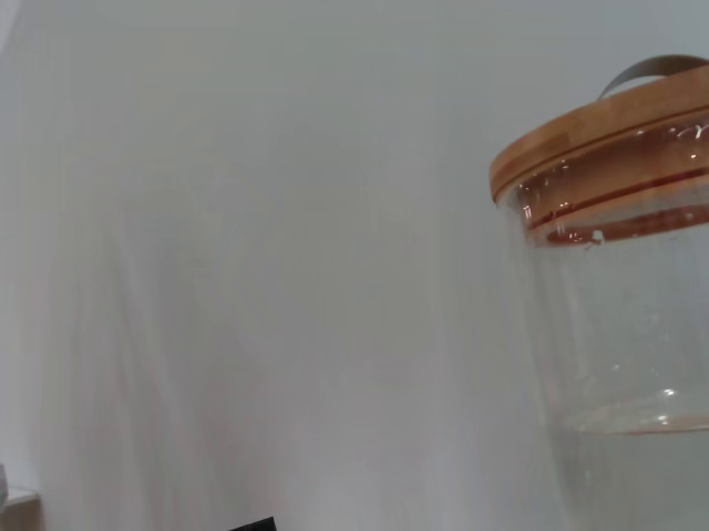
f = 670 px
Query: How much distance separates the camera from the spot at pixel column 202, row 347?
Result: 54.3 cm from the camera.
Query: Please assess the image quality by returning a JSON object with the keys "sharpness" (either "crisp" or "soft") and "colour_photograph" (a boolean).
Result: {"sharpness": "soft", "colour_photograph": true}
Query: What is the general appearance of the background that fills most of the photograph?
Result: The background is a largely plain, pale grey or whitish surface.
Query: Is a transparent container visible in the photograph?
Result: Yes, a transparent container is visible on the right side of the photograph.
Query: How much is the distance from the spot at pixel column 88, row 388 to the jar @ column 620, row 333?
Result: 58.7 cm
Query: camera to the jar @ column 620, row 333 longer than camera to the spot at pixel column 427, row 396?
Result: no
